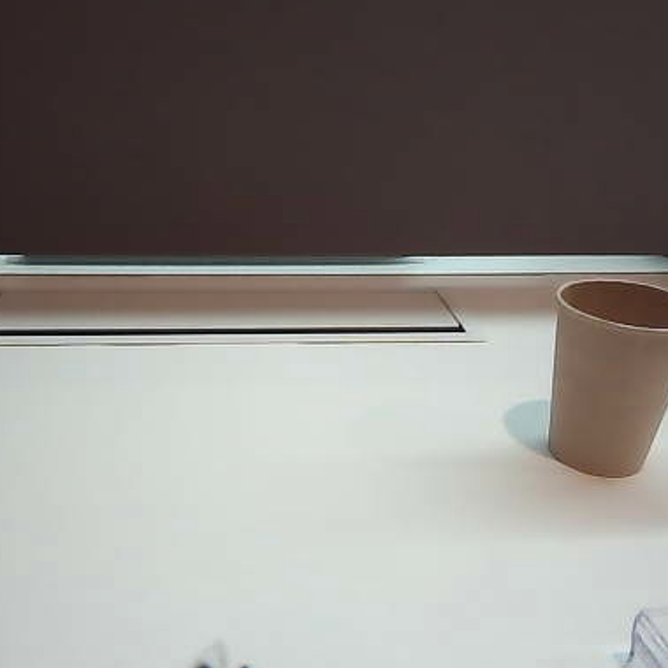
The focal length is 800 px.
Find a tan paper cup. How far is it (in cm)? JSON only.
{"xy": [624, 333], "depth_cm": 39.9}
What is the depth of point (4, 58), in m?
0.604
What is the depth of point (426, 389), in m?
0.536
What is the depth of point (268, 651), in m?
0.323
